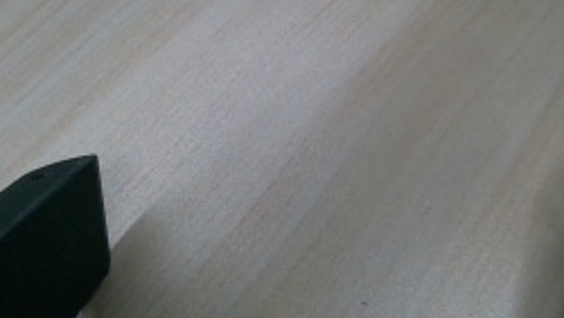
point (533, 181) compared to point (80, 265), nearer	Point (80, 265)
point (463, 242) depth (from camera)	0.102 m
3D distance between point (463, 242) and point (80, 265)	0.073 m
point (459, 269) vs point (301, 32) farther	Point (301, 32)
point (479, 251) depth (from camera)	0.101 m
